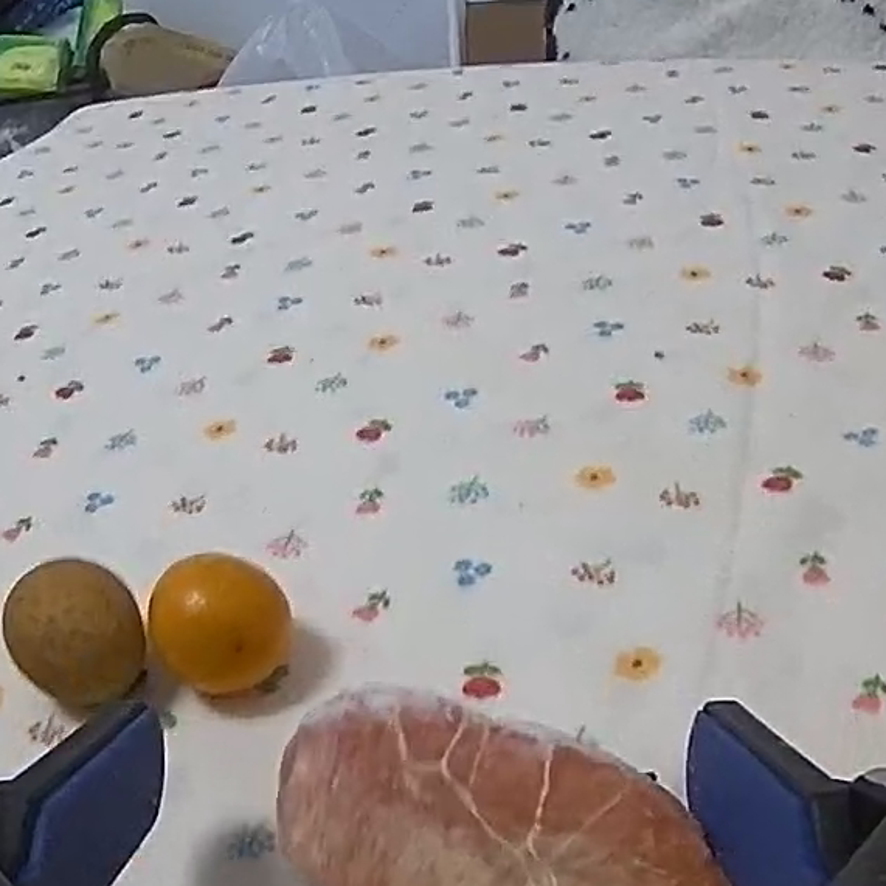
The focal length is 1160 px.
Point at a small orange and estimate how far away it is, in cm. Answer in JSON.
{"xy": [219, 621], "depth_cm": 18.8}
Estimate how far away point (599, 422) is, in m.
0.24
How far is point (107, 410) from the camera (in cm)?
28.3
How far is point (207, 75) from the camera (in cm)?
167.1
